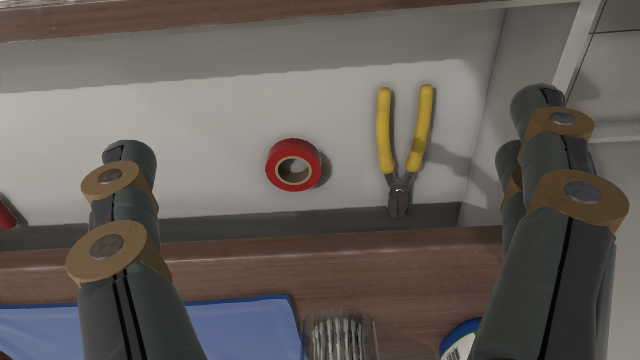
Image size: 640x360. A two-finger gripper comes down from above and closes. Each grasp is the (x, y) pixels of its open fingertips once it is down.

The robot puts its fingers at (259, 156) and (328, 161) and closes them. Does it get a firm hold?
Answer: Yes

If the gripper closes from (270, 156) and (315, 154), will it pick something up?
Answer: No

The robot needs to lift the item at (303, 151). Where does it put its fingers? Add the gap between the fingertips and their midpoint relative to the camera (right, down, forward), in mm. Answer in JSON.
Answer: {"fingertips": [[257, 159], [330, 166]], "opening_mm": 83, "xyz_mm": [-30, -20, 414]}

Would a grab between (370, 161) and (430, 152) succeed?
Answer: Yes

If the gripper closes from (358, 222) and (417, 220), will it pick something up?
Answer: No

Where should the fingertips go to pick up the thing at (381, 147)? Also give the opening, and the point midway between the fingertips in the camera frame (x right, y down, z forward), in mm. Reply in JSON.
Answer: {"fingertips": [[367, 157], [430, 153]], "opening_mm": 71, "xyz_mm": [89, -27, 409]}

